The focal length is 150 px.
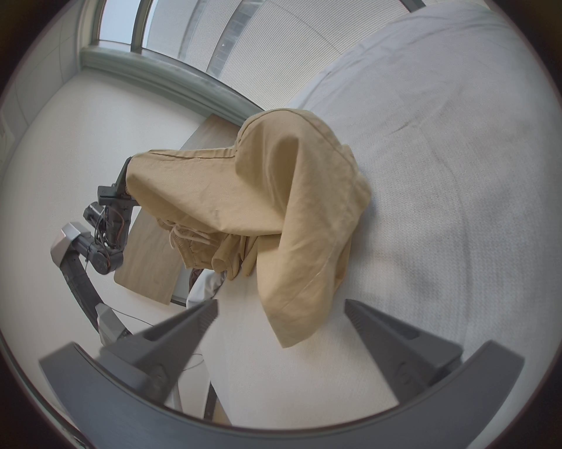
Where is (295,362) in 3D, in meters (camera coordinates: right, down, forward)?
(0.015, 0.137, 0.119)

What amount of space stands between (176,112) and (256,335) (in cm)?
166.9

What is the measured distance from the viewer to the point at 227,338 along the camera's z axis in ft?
0.79

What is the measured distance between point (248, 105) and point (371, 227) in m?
1.36

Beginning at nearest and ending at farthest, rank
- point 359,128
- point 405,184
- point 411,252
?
1. point 411,252
2. point 405,184
3. point 359,128

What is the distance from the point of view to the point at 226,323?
26.9cm

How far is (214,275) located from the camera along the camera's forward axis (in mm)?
397

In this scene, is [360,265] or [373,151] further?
[373,151]

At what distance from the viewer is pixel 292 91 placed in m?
0.94

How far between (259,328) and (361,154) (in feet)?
0.88

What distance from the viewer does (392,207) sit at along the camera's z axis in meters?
0.11

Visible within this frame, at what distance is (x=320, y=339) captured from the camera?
113 millimetres

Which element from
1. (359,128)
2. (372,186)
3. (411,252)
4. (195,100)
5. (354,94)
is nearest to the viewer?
(411,252)

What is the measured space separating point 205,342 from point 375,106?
62.1cm

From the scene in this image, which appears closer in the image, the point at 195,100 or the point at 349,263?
the point at 349,263

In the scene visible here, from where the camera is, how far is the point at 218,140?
1092 mm

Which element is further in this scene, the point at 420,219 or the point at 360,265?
the point at 360,265

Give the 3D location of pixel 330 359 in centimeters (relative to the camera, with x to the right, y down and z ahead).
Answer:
(4.1, 11.2, 9.6)

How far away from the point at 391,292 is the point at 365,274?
0.03m

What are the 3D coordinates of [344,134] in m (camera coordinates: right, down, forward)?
(0.101, -0.142, 0.207)

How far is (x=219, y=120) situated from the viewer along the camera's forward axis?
3.686ft

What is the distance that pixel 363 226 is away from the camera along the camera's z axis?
13.0cm

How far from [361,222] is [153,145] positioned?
1415 millimetres
